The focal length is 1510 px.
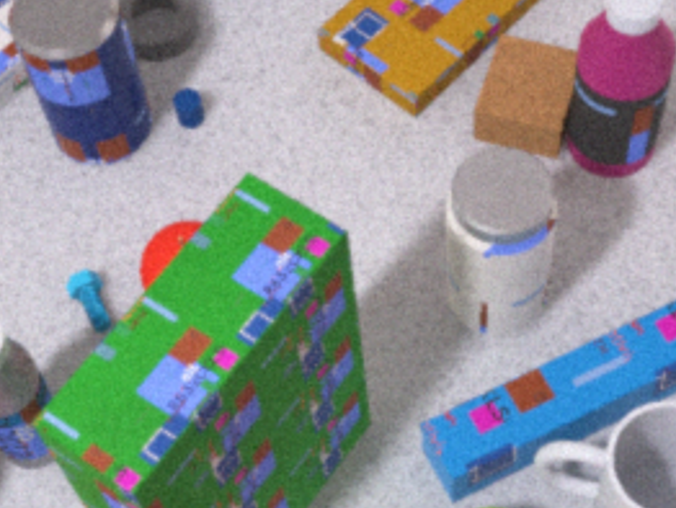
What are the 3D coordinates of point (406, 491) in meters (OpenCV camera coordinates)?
(0.039, 0.136, 0.860)

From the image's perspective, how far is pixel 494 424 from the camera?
833 millimetres

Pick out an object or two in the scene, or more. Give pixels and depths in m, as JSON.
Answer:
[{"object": "jar", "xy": [499, 241], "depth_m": 0.806}]

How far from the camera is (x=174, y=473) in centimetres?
65.6

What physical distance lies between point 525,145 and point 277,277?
0.33 meters

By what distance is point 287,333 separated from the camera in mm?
688

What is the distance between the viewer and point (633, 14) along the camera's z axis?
2.752 ft

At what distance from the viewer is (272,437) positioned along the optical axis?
743 millimetres

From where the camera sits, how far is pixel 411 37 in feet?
3.25

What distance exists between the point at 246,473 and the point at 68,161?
12.92 inches

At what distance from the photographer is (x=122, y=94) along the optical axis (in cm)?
93.1

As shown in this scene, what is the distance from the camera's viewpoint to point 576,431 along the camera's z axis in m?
0.85

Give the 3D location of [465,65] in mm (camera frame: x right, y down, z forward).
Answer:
(84, -124, 996)
